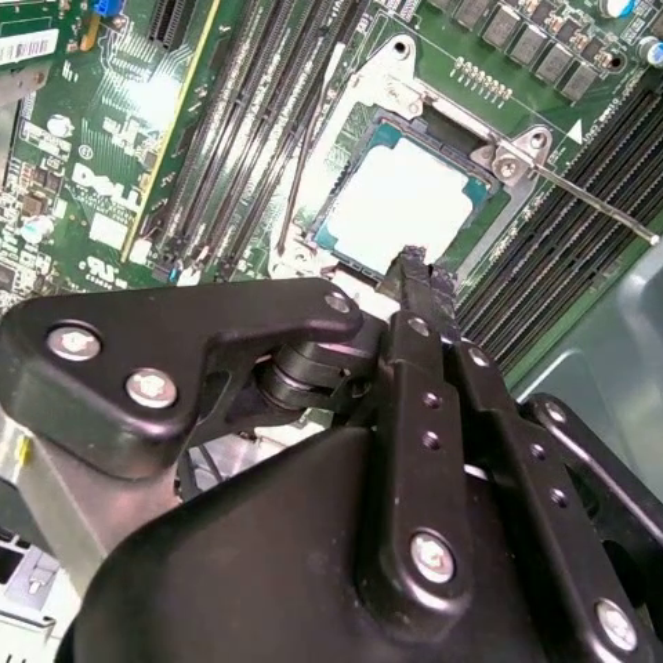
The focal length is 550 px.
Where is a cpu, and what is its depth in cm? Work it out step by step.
Position in the image: (395, 205)
Opposite edges: (367, 266), (433, 156)
Span in pixels = √((433 − 367)² + (266 − 156)²) = 128 px
Physical span ≈ 4.8 cm
Distance = focal length × physical span ÷ span in pixels = 550 × 4.8 ÷ 128 = 20.6 cm
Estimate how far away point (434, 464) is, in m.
0.077
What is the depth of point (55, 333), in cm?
6.9
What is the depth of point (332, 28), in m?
0.172
